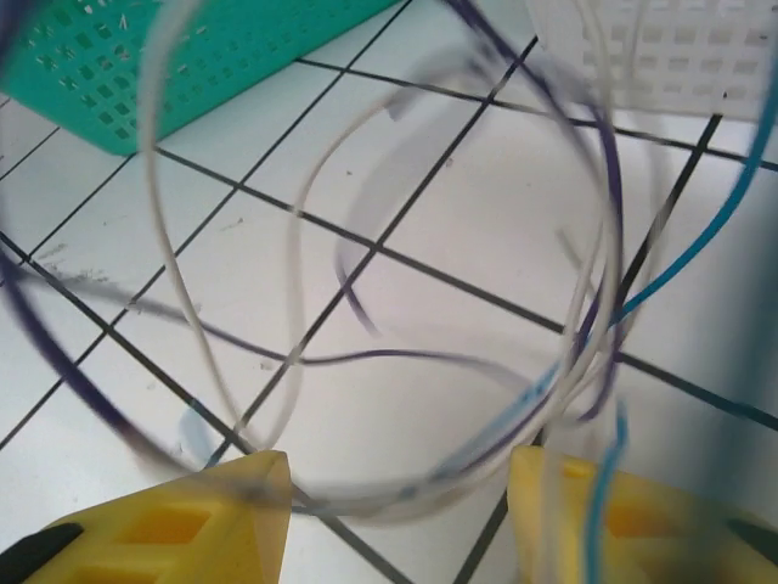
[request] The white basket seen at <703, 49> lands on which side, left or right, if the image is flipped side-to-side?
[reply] left
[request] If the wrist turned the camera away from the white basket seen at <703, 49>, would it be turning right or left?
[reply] left
